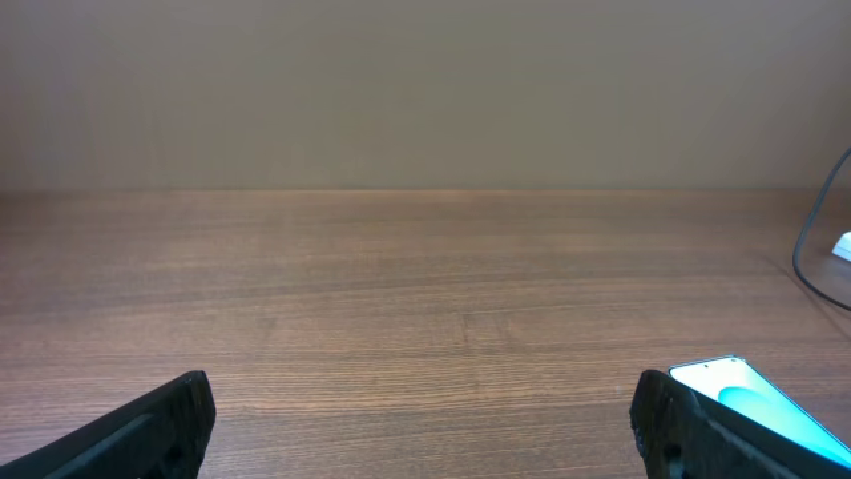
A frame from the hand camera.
Which way must you shift to be aligned with the phone: left or right?

Right!

Forward distance along the tool axis, fingertips to the phone? No need to be exact.

I'd say 7 inches.

